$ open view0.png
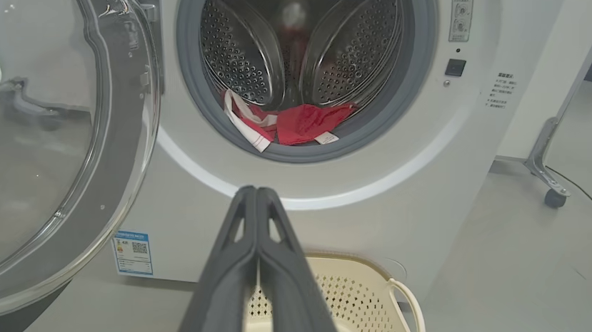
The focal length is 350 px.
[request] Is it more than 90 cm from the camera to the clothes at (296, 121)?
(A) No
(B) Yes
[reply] (A)
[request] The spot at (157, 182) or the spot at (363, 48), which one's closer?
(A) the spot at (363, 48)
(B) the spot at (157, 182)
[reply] (B)
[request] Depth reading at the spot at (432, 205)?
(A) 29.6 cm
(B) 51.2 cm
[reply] (B)
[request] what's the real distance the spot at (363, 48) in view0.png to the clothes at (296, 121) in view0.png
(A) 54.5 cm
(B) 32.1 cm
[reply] (B)
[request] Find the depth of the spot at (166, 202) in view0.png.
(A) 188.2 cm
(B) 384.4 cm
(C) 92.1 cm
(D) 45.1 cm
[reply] (D)
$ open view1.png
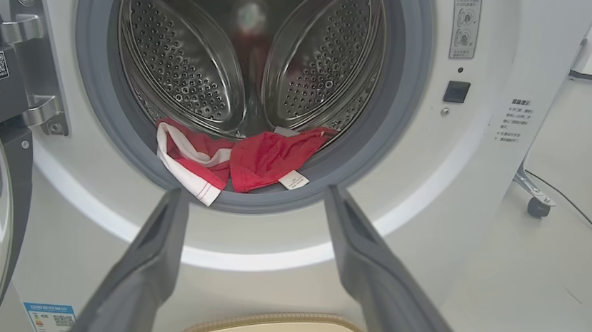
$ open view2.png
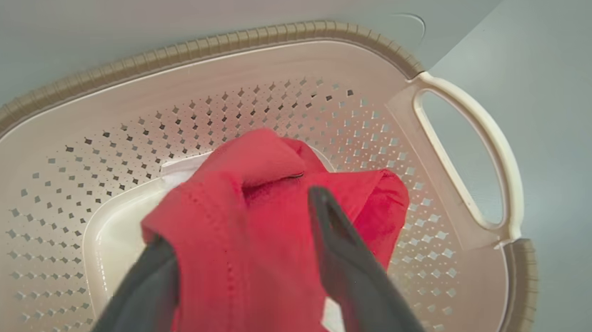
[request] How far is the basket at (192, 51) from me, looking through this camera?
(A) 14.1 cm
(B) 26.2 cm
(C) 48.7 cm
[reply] (A)
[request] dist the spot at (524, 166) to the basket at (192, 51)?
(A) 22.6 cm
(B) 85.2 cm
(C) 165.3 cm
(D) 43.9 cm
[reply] (D)
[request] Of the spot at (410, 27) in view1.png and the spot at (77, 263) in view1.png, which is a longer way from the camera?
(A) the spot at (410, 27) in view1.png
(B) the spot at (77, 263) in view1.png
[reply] (B)
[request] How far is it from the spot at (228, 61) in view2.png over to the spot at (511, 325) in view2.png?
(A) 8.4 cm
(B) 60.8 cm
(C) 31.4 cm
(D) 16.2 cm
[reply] (D)
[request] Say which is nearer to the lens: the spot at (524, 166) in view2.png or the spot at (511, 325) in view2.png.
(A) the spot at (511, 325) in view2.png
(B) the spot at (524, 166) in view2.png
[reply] (A)
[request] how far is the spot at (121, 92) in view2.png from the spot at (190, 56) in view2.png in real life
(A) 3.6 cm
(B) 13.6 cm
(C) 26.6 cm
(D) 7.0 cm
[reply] (A)
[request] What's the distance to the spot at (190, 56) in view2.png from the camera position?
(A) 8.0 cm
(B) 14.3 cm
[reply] (B)
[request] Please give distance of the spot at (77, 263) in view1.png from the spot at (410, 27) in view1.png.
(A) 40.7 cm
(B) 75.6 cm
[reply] (A)
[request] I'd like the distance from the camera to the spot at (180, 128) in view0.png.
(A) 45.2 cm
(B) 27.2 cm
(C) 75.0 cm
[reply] (A)
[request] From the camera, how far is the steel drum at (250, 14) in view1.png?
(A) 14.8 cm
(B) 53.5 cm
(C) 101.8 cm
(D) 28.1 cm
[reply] (B)
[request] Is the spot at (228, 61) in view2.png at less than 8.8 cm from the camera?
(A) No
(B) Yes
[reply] (A)
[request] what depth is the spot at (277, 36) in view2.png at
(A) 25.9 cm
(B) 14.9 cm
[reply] (B)
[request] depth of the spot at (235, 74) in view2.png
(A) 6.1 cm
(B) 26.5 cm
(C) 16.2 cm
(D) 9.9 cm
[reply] (C)
